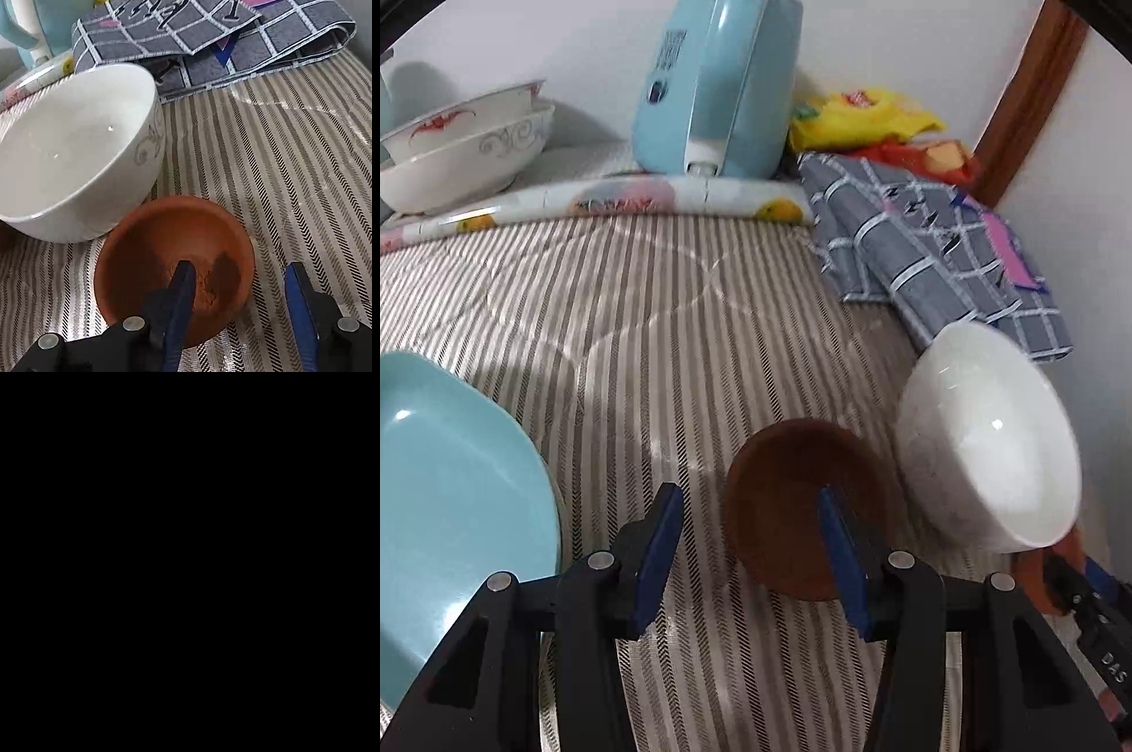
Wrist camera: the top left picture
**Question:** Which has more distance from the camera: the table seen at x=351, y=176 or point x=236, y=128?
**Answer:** Point x=236, y=128 is more distant.

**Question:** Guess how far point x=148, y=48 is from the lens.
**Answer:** That's 23 centimetres.

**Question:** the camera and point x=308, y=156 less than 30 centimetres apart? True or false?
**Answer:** true

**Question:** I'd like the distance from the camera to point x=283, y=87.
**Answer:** 21 centimetres.

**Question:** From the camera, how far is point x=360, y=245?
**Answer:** Approximately 12 centimetres.

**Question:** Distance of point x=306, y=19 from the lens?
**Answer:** Estimated at 20 centimetres.

